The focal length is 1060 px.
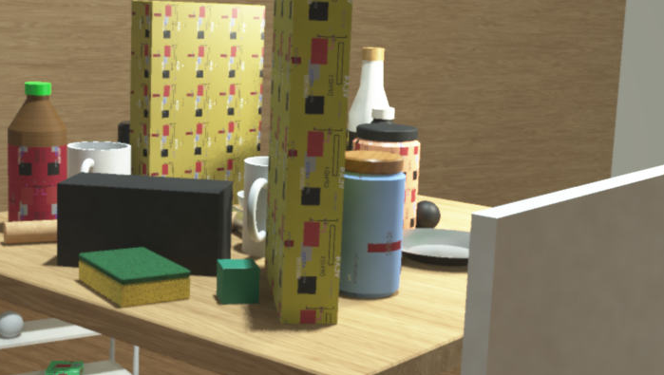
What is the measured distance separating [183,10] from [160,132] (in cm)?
16.5

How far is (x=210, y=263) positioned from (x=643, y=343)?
43.9cm

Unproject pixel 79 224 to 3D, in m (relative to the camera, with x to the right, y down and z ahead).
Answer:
(-0.267, 0.039, 1.115)

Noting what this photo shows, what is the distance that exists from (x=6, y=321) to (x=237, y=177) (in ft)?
3.821

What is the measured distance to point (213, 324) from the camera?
950 millimetres

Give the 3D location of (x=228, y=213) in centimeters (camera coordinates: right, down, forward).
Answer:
(-11.3, 2.8, 115.6)

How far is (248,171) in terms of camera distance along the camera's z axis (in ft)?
3.956

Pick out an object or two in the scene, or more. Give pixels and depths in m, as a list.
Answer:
- sponge [134,276]: 0.990 m
- cube [237,281]: 1.011 m
- bottle [35,157]: 1.241 m
- box [145,218]: 1.107 m

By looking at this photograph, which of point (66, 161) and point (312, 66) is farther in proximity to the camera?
point (66, 161)

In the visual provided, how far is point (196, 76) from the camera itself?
143.3 cm

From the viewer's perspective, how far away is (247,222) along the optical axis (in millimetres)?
1167

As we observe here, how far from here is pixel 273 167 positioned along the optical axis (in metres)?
1.078

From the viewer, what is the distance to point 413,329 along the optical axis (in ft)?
3.152

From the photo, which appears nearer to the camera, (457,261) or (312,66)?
(312,66)

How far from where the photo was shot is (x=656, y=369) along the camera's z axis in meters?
1.008

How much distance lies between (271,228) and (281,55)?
0.185m

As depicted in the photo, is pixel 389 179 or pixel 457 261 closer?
pixel 389 179

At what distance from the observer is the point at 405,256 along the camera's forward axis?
4.071 ft
